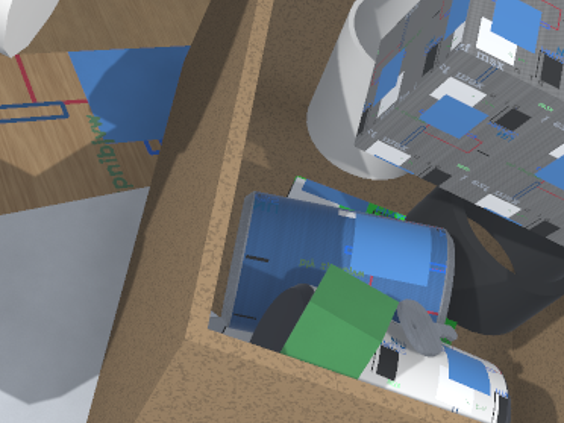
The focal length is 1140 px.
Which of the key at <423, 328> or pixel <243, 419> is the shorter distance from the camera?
When the key at <423, 328> and pixel <243, 419> are compared by distance to the camera, the closer is pixel <243, 419>.
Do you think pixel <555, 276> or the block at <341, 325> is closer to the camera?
Of pixel <555, 276> and the block at <341, 325>, the shallower in depth is the block at <341, 325>.
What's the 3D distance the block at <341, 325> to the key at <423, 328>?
The distance of the block at <341, 325> from the key at <423, 328> is about 7.7 centimeters.
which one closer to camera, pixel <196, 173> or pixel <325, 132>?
Between pixel <196, 173> and pixel <325, 132>, the one closer to the camera is pixel <196, 173>.
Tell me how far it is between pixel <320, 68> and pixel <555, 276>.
Straight-line distance, pixel <320, 68> to pixel <555, 276>: 22.0 centimeters.
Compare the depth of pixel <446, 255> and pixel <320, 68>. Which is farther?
Depth comparison of pixel <446, 255> and pixel <320, 68>: the farther is pixel <320, 68>.
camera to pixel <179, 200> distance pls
The distance between the camera and pixel <179, 200> comes out to 54.0 centimeters.
